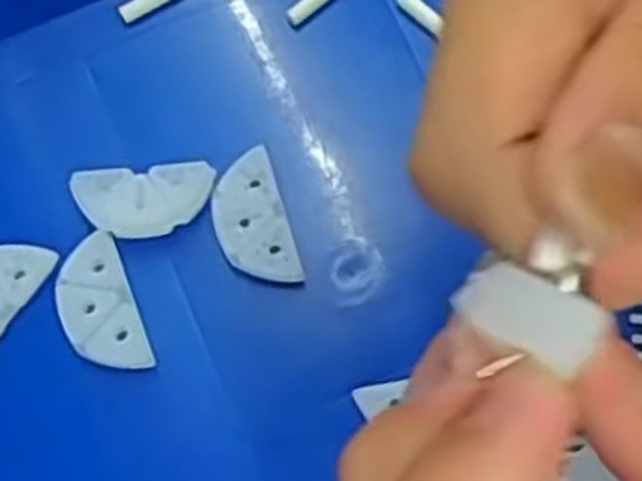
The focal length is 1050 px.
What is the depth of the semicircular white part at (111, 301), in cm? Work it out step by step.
Opposite edges: (88, 235), (135, 370)
Actual span ≈ 3.9 cm
Span in the image = √((135 − 88)² + (370 − 235)²) = 143 px
Distance from the camera = focal length × actual span / span in the image = 1050 × 3.9 / 143 = 28.6 cm
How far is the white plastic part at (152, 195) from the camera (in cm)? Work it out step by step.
Opposite edges: (69, 187), (217, 175)
Actual span ≈ 4.1 cm
Span in the image = √((217 − 69)² + (187 − 175)²) = 148 px
Distance from the camera = focal length × actual span / span in the image = 1050 × 4.1 / 148 = 29.1 cm
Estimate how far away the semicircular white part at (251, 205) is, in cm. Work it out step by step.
Opposite edges: (249, 149), (291, 283)
Actual span ≈ 3.9 cm
Span in the image = √((291 − 249)² + (283 − 149)²) = 140 px
Distance from the camera = focal length × actual span / span in the image = 1050 × 3.9 / 140 = 29.2 cm
